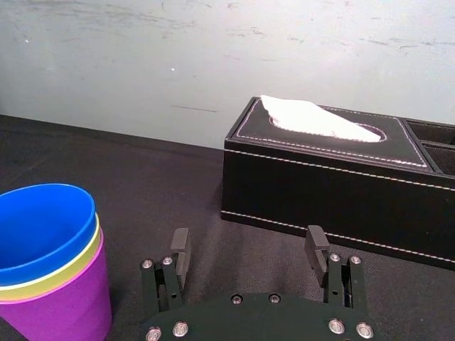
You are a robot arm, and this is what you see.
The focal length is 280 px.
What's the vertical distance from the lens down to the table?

The camera is at 207 mm.

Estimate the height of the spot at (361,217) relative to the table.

Its height is 41 mm.

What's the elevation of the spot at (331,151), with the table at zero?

Its height is 95 mm.

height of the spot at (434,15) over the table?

It's 183 mm up.

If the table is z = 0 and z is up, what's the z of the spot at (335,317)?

Its height is 112 mm.

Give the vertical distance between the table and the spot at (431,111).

It's 21 mm up.

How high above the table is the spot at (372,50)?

Its height is 120 mm.

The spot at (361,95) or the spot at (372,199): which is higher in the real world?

The spot at (372,199) is higher.

